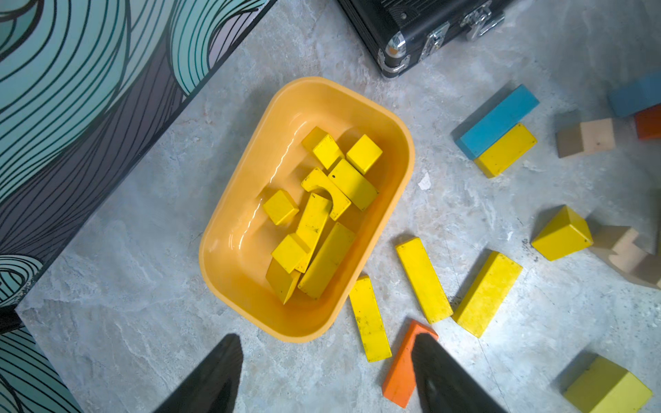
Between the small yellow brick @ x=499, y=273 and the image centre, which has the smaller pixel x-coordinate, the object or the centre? the centre
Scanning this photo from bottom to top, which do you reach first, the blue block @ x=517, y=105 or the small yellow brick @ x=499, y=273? the small yellow brick
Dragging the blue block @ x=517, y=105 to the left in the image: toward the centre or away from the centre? toward the centre
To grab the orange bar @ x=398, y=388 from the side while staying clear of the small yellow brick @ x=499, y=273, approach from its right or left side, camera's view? left
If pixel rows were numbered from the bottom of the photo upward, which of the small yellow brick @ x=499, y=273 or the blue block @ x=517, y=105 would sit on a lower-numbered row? the small yellow brick
